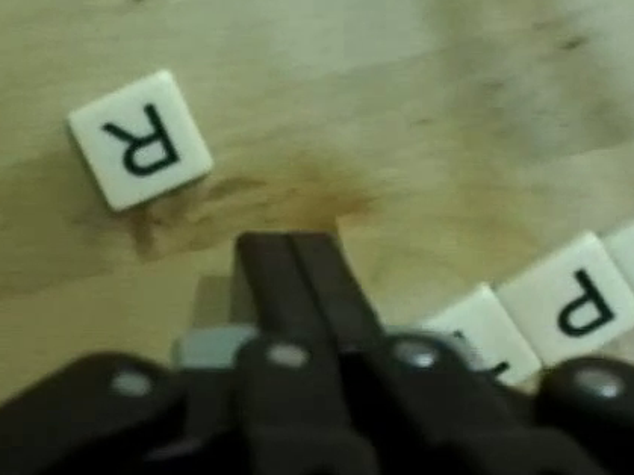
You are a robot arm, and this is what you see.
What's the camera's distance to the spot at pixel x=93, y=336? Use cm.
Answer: 19.5
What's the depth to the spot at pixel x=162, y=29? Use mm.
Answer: 178
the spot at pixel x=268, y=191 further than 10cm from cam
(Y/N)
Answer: Y
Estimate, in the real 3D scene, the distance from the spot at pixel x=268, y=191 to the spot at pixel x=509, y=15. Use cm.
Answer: 4.7
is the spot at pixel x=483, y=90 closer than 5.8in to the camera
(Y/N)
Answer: N
